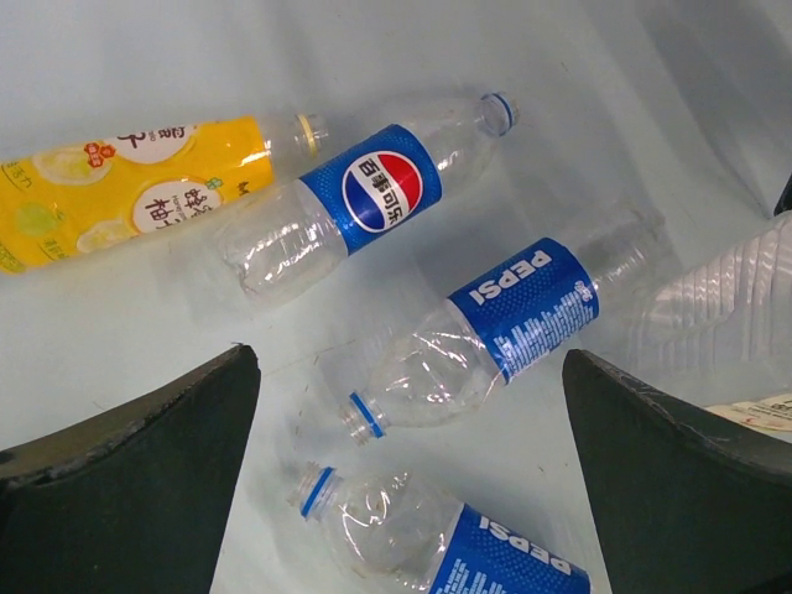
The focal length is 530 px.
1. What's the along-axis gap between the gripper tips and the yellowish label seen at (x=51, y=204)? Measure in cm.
14.7 cm.
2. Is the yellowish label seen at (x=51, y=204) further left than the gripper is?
Yes.
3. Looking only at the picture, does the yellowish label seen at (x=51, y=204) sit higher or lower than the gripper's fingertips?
Higher.
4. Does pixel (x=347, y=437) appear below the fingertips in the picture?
Yes.
